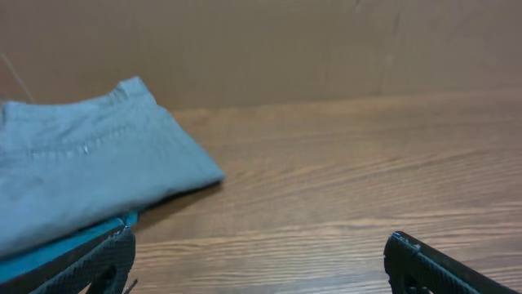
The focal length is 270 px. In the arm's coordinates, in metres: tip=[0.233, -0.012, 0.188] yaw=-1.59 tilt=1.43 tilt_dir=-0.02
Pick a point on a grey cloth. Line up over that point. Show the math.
Grey cloth: pixel (100, 155)
Spot straight below the gripper: below the picture
Gap right in the picture: about -0.217 m
Gap up in the picture: about 0.226 m
Picture right, in the arm's axes = (cos(yaw), sin(yaw)) = (cos(-1.59), sin(-1.59)) = (-0.019, -1.000)
Picture up, in the arm's axes = (-sin(yaw), cos(yaw)) = (1.000, -0.019)
Move = gap right * picture right + gap up * picture up = -0.217 * (-0.019, -1.000) + 0.226 * (1.000, -0.019) = (0.230, 0.213) m
New position = tip + move = (0.233, -0.012) + (0.230, 0.213) = (0.463, 0.201) m
Length of the move = sqrt(0.230^2 + 0.213^2) = 0.313 m
Lined up to begin with (within 0.02 m)? 0.313 >= 0.02, so no
